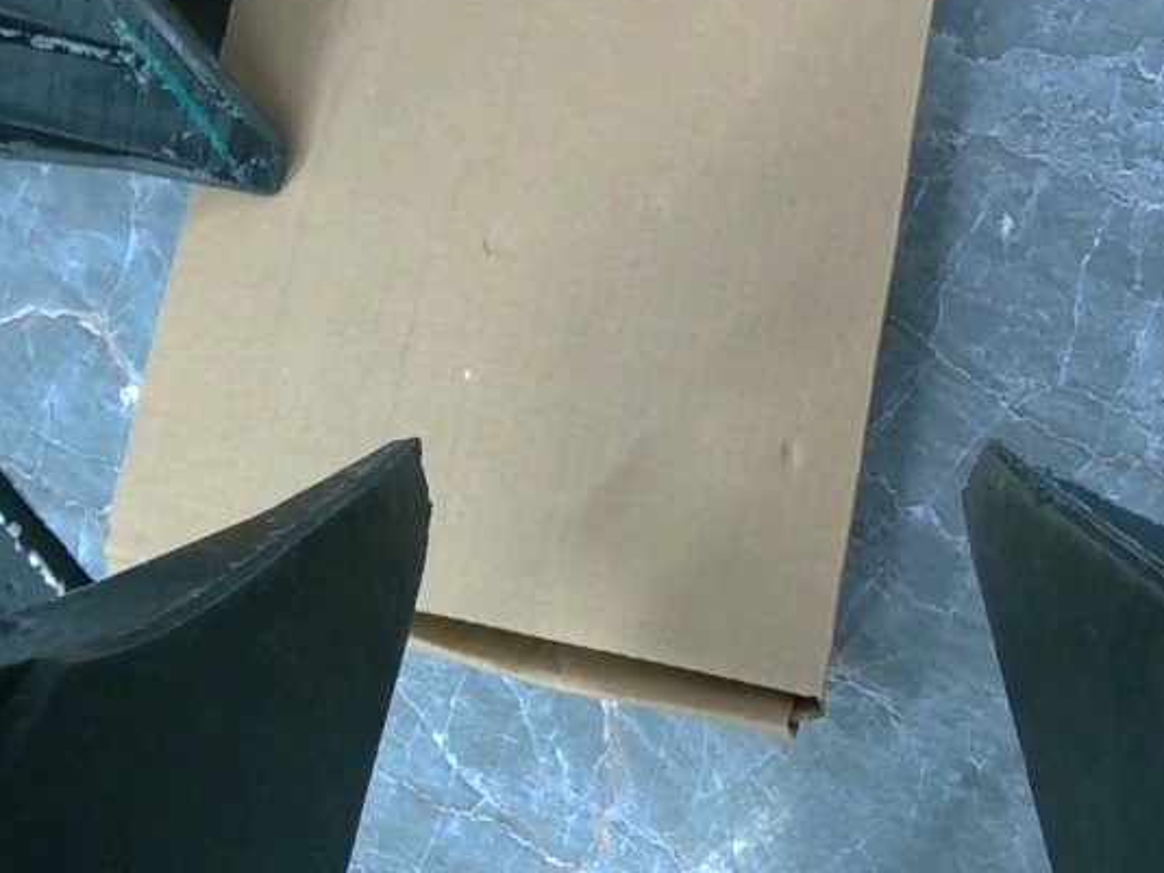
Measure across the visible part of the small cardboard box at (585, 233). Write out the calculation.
Actual size ≈ 13.3 cm
Endpoints: (289, 185), (886, 282)
Size in pixels = √((886 - 289)² + (282 - 185)²) = 605 px
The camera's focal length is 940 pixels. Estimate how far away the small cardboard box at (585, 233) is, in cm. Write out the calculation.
Depth = focal length · actual size / size in pixels = 940 · 13.3 / 605 = 20.7 cm
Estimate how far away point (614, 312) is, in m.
0.197
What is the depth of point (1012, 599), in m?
0.127
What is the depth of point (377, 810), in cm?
23.0
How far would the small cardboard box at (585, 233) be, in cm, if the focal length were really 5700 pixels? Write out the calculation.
Depth = focal length · actual size / size in pixels = 5700 · 13.3 / 605 = 125.3 cm
